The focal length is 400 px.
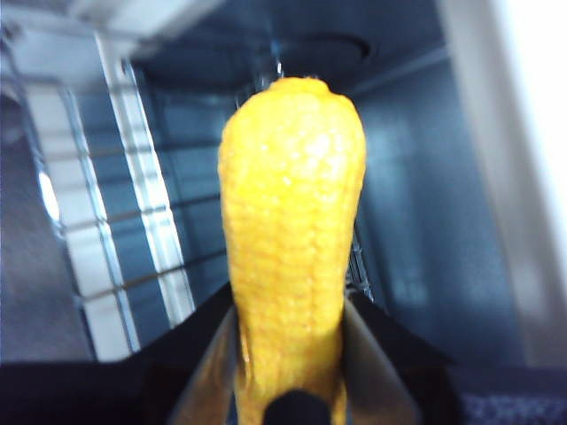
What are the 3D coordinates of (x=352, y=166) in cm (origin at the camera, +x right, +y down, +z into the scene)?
(1.4, -1.0, 9.2)

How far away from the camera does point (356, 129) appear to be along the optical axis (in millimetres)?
94

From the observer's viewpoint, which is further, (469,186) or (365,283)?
(365,283)

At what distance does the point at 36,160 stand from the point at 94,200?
30 millimetres

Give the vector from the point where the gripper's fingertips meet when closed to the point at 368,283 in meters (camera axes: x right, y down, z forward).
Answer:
(0.065, 0.034, 0.196)

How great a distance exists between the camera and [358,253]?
12.84 inches

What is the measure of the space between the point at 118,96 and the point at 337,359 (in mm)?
148

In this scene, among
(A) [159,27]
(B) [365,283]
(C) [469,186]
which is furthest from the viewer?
(B) [365,283]

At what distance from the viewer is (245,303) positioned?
0.102 meters

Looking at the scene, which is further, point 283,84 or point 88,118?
point 88,118

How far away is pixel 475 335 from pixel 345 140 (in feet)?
0.853

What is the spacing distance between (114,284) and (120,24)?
4.83 inches

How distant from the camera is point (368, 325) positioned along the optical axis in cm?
9.7

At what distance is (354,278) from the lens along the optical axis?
32.7 cm

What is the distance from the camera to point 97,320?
7.73 inches

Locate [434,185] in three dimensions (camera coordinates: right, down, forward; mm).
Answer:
(103, -18, 286)

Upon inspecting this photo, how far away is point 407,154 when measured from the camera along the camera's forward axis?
0.292 m

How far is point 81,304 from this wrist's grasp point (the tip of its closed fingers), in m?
0.117

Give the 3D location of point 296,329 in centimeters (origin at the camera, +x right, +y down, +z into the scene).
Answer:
(0.1, 3.0, 9.9)

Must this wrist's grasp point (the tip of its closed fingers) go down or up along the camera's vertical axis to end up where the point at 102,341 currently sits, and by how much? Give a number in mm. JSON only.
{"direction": "down", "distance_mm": 38}

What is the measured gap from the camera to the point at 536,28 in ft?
0.284

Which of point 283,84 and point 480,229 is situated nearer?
point 283,84

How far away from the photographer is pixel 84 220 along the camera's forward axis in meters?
0.196

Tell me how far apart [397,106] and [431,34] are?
0.057 meters

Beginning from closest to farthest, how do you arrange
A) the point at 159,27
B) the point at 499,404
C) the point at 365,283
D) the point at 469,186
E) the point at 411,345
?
the point at 499,404 → the point at 411,345 → the point at 159,27 → the point at 469,186 → the point at 365,283

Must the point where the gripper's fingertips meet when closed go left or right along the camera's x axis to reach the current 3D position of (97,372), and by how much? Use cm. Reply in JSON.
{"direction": "left", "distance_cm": 2.7}
